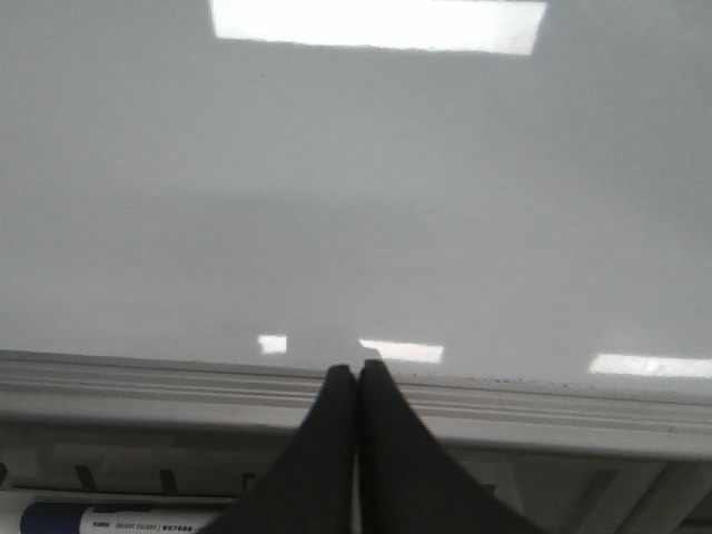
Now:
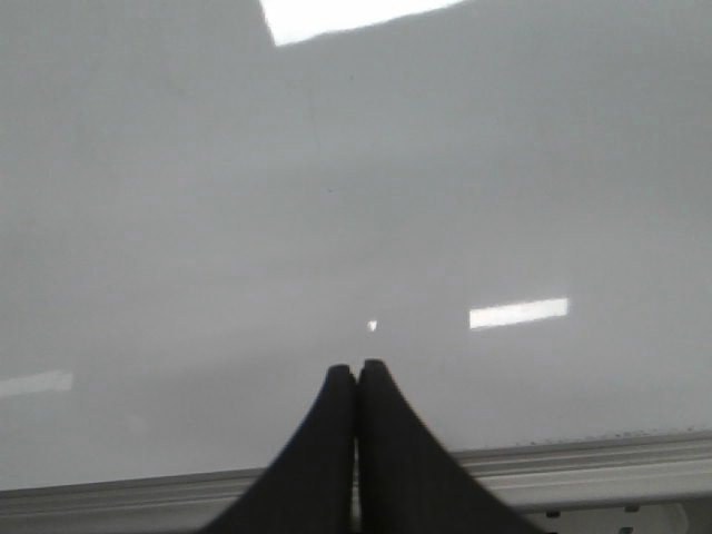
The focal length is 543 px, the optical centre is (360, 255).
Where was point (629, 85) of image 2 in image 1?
[568, 61]
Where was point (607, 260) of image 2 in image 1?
[517, 222]
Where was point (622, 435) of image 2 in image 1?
[499, 386]
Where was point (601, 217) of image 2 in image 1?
[519, 179]
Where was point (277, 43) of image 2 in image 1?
out of view
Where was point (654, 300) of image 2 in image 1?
[551, 269]
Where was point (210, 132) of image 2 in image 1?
out of view
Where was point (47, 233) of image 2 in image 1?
out of view
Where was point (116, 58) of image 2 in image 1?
out of view
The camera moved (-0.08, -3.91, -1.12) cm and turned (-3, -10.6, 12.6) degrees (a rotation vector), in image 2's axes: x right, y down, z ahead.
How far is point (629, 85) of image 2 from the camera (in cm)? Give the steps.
In image 1: (568, 61)
Lens distortion: small
With the camera's turn undone = (568, 61) rotated by (3, 10.6, -12.6) degrees = (641, -48)
Disparity in y = -48 − 85 = -133 px
Pixels from centre = -48 − 255 = -303 px
Depth = (focal length × move down − pixels from centre × move ahead) ÷ disparity = (543 × (-3.91) − (-303) × (-1.12)) ÷ (-133) = (-2123.13 − 339.36) ÷ (-133) = -2462.49 ÷ (-133) = 18.5 cm
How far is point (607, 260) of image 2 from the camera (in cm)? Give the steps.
In image 1: (517, 222)
Lens distortion: small
With the camera's turn undone = (517, 222) rotated by (3, 10.6, -12.6) degrees = (618, 142)
Disparity in y = 142 − 260 = -118 px
Pixels from centre = 142 − 255 = -113 px
Depth = (focal length × move down − pixels from centre × move ahead) ÷ disparity = (543 × (-3.91) − (-113) × (-1.12)) ÷ (-118) = (-2123.13 − 126.56) ÷ (-118) = -2249.69 ÷ (-118) = 19.1 cm
